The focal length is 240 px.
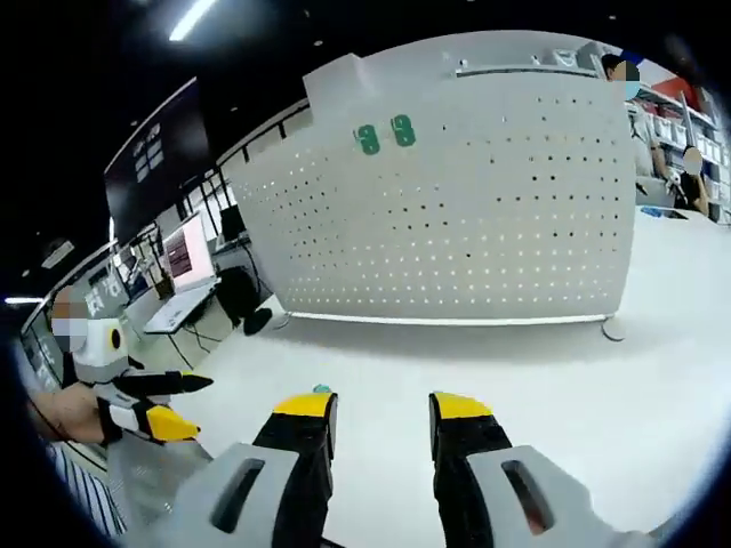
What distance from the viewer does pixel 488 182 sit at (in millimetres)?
264

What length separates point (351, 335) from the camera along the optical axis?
44.6 cm

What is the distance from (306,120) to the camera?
3103mm

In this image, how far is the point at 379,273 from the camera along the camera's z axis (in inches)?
15.84

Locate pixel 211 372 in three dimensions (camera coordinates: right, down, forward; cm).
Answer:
(-38.6, 21.2, 42.6)

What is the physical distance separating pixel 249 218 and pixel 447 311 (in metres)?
0.445

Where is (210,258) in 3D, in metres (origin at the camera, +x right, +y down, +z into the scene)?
(-0.542, -0.070, 0.634)

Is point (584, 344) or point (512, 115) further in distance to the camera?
point (584, 344)

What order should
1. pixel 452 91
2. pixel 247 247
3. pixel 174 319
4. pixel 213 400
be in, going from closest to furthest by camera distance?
pixel 452 91
pixel 213 400
pixel 174 319
pixel 247 247

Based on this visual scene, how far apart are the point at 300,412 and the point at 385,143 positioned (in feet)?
1.035

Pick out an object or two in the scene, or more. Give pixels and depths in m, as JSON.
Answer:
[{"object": "plate", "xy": [480, 217], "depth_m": 0.292}]

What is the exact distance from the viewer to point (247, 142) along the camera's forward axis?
355.7 cm

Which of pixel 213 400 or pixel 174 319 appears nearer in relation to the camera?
pixel 213 400

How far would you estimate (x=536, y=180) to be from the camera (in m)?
0.236

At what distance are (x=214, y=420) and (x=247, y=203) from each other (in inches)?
17.18

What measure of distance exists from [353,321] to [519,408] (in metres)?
0.349

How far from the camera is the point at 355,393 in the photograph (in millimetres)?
318

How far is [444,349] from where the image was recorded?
351 millimetres
